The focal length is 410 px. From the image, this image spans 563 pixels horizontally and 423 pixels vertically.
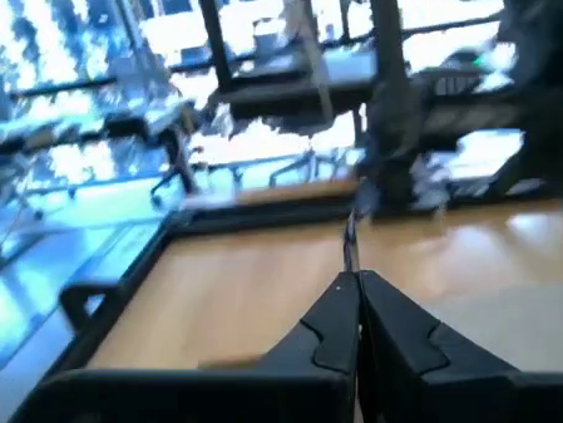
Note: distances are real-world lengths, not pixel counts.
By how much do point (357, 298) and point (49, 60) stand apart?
365.2cm

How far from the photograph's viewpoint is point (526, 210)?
0.540 m

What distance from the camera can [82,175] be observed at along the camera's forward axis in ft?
11.798

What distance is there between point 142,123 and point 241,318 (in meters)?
1.620

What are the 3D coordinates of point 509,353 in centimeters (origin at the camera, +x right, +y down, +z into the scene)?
(20.0, 12.5, 33.4)

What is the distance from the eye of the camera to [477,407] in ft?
0.129

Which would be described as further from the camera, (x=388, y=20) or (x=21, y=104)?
(x=21, y=104)

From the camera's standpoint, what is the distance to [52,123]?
2009 mm

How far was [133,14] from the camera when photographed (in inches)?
113.36

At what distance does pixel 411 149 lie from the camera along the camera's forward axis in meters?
0.534

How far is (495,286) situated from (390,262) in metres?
0.125

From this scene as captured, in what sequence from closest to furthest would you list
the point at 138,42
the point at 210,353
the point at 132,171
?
the point at 210,353 → the point at 138,42 → the point at 132,171

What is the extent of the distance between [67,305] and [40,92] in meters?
3.247

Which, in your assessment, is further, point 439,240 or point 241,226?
point 241,226

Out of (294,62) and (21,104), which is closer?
(294,62)

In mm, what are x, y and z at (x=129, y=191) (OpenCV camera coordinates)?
(-1253, -165, 3527)

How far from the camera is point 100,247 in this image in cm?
266.8

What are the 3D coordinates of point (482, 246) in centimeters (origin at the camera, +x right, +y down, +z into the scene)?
(25.1, 4.4, 48.4)

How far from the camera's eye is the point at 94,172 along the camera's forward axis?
3.578 meters

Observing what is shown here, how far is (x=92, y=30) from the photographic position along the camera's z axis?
3.014 m

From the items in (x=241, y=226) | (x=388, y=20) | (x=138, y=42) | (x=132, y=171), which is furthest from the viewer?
(x=132, y=171)

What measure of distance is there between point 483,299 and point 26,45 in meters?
3.596

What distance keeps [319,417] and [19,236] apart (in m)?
3.517
